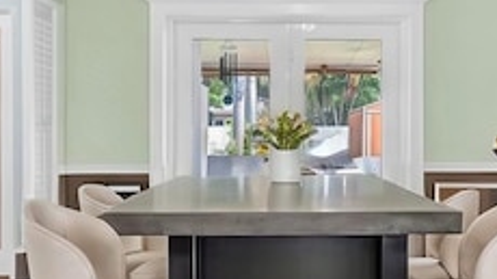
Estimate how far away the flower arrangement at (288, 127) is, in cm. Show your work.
Edges: (252, 130), (317, 130)
Real span ≈ 25.8 cm
Apparent span = 317 - 252 = 65 px
Focal length ≈ 740 px
Distance = focal length · real span / apparent span = 740 · 25.8 / 65 = 293.7 cm
